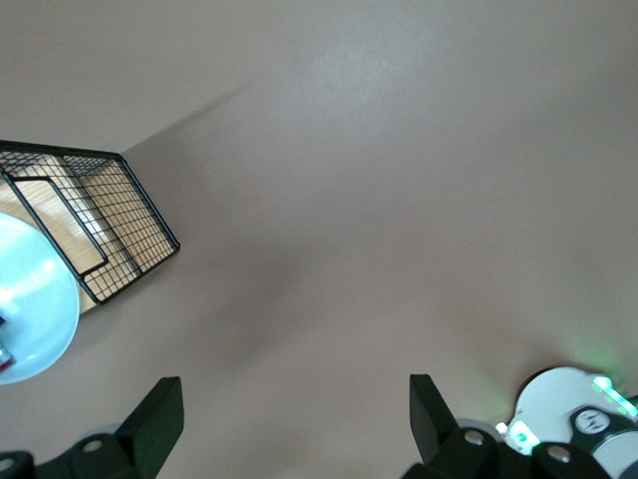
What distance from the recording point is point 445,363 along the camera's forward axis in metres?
0.635

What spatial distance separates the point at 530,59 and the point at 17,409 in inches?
36.98

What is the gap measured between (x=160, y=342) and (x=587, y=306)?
692 mm

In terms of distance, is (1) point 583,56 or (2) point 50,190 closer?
(2) point 50,190

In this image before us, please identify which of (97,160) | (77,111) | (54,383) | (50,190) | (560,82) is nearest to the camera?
(50,190)

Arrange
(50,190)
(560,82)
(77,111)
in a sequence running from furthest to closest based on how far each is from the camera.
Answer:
(560,82) → (77,111) → (50,190)

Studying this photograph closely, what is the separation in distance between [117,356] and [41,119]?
0.359 m

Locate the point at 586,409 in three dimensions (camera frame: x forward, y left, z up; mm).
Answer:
(561, -389, -247)

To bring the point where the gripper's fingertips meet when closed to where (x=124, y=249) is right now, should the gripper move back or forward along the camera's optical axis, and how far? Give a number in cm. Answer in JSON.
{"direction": "forward", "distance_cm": 25.2}

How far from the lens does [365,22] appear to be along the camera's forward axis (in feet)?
1.722

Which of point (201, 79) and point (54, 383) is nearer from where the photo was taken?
point (201, 79)

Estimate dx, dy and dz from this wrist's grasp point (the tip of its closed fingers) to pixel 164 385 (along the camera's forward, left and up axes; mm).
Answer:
(-25, 46, 8)

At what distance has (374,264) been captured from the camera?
1.947 feet

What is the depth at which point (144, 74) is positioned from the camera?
51.9 centimetres

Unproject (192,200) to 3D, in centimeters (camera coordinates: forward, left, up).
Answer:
(55.6, 18.6, 5.9)

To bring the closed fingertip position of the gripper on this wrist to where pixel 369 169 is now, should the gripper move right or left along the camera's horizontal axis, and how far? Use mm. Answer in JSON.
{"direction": "right", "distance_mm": 81}

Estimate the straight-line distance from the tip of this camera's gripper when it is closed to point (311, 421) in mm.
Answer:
532

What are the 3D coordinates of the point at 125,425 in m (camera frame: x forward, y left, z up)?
(0.116, 0.059, -0.056)

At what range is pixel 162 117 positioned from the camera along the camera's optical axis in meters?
0.531

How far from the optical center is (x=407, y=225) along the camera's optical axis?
584mm

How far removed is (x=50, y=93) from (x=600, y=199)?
0.817 meters

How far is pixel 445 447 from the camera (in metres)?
0.101

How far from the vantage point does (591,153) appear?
1.906 feet

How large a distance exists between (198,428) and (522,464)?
2.089ft

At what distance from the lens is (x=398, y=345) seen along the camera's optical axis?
62.2 centimetres

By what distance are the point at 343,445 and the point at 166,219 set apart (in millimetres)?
470

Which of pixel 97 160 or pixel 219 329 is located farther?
pixel 219 329
